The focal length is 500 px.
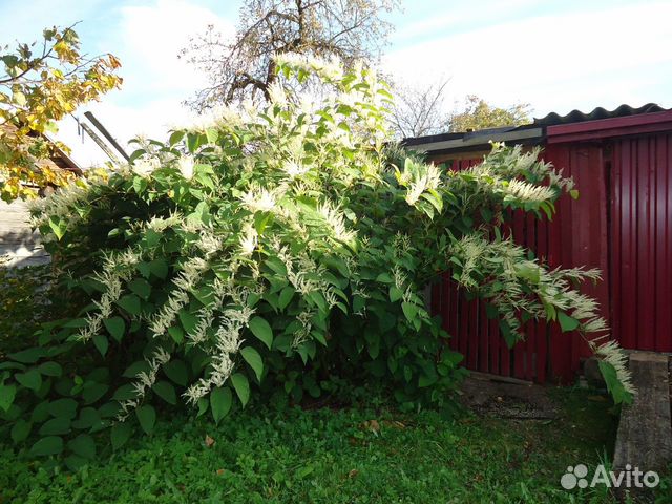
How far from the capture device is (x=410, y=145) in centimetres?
604

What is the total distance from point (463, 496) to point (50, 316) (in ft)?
11.1

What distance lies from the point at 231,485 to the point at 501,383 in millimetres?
3101

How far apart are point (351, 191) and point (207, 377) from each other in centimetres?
176

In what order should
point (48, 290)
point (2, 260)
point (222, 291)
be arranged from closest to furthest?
point (222, 291), point (48, 290), point (2, 260)

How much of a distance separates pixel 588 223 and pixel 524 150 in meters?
1.15

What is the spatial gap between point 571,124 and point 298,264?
3.17 m

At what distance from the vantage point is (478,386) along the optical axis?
473 centimetres

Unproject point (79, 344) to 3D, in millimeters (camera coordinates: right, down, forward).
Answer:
(-1680, 608, 3297)

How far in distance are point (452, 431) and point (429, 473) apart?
631 mm

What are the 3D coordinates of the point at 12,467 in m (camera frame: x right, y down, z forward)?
(-1.79, 1.20, 2.79)

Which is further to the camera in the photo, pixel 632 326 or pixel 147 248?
pixel 632 326

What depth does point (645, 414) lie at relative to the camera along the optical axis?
3.25m

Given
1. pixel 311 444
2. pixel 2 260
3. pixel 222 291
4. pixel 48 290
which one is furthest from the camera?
pixel 2 260

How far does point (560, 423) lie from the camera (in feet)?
12.5

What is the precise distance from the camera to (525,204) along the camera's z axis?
3.59 meters

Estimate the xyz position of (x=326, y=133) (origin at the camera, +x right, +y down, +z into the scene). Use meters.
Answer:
(-0.07, -0.83, 3.53)

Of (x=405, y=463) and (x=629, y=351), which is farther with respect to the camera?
(x=629, y=351)

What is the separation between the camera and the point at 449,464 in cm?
308

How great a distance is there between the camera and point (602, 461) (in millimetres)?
3102

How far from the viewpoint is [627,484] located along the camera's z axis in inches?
106

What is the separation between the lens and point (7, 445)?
3.03 metres

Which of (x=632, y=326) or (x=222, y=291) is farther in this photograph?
(x=632, y=326)
